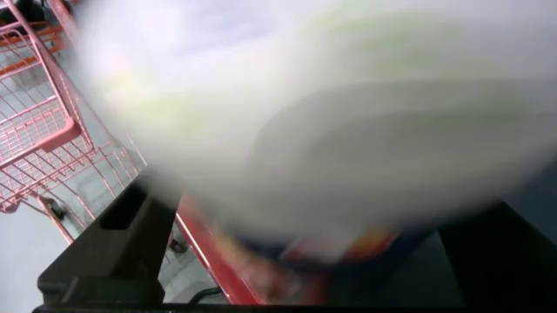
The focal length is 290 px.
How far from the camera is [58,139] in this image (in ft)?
1.907

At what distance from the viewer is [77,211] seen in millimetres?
1254

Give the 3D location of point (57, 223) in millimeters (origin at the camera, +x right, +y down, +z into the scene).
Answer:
(-946, 284, 1226)

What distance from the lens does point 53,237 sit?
3.928 ft

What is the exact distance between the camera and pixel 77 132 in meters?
0.615

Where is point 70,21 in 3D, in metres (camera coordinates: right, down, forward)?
(-0.325, -0.211, 0.448)

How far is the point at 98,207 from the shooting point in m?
1.249

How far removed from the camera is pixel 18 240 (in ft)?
3.951

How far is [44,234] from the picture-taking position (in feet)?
3.975

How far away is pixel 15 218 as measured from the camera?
1264 millimetres

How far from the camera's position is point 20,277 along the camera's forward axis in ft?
3.641
